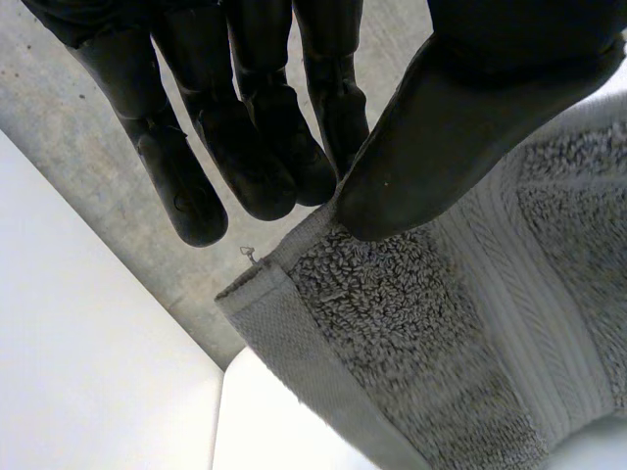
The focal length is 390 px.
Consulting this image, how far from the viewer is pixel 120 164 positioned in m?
0.597

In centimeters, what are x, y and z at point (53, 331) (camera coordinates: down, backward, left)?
(8.8, -36.1, 24.7)

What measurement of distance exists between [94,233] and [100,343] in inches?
9.48

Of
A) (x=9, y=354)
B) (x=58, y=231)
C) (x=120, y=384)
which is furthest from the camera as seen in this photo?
(x=58, y=231)

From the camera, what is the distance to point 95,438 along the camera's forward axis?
1.042ft

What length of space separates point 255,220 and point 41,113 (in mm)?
354

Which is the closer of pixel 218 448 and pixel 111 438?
pixel 111 438

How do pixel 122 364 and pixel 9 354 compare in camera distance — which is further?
pixel 122 364

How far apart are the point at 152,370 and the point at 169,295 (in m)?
0.190

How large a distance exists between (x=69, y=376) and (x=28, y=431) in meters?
0.073

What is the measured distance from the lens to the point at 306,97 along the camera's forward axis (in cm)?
62.8

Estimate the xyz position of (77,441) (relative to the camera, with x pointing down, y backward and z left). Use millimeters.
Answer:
(160, -300, 186)

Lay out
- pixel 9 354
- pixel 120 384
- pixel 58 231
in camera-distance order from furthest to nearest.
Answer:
pixel 58 231
pixel 120 384
pixel 9 354

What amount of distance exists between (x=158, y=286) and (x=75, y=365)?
0.920ft

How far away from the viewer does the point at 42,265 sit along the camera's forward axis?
0.416 meters

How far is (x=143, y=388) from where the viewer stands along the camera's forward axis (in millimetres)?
424

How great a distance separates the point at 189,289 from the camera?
0.642 metres

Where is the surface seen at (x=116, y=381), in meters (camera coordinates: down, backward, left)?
(0.147, -0.392, 0.204)

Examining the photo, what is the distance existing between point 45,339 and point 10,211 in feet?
0.589

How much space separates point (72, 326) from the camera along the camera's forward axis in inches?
15.41

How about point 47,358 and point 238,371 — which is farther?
point 238,371

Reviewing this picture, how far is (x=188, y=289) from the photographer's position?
64.2 cm

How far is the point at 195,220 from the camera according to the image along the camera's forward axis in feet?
0.377
